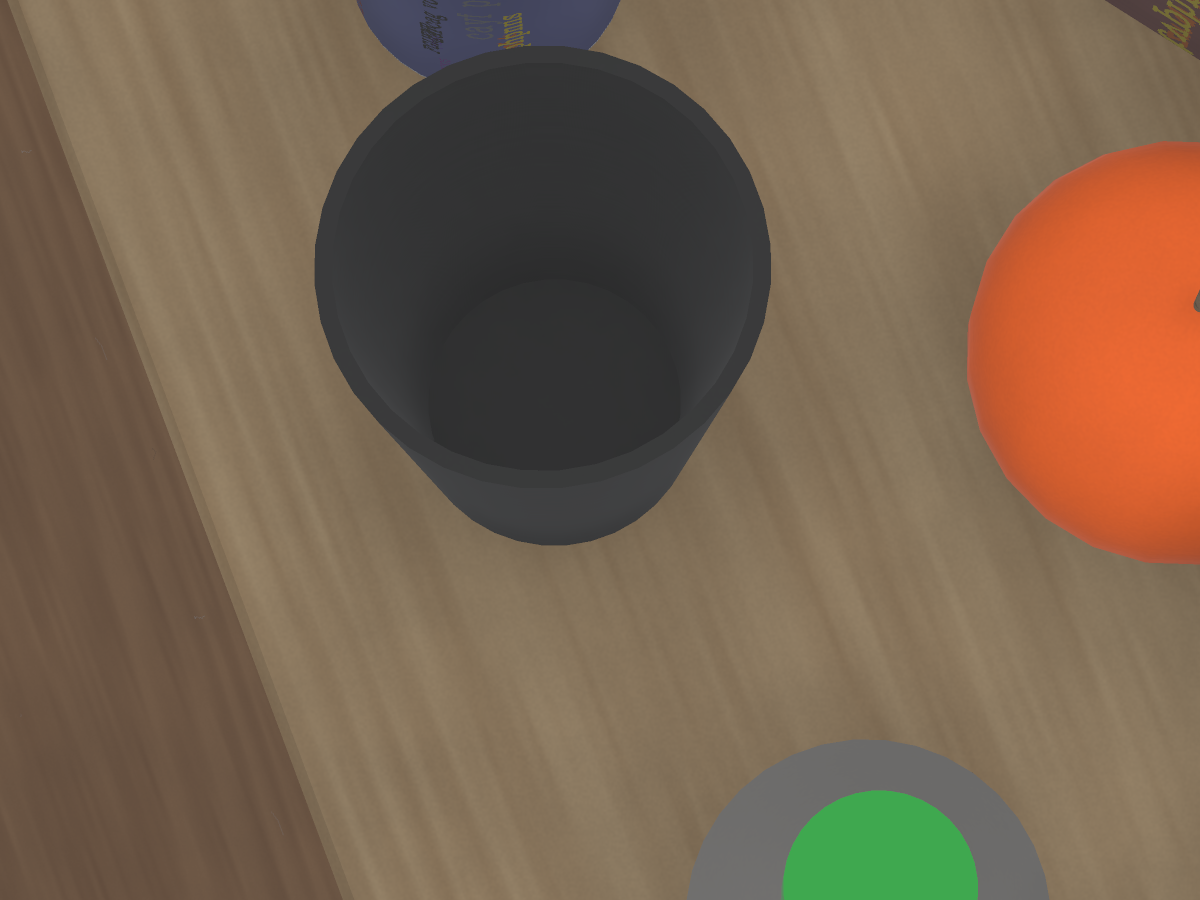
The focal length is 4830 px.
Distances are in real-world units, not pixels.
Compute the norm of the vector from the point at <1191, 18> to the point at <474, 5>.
138 mm.
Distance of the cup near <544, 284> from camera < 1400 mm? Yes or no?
Yes.
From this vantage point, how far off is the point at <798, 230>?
912 mm.
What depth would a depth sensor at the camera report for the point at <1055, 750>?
890 mm.
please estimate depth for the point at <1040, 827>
887 mm.
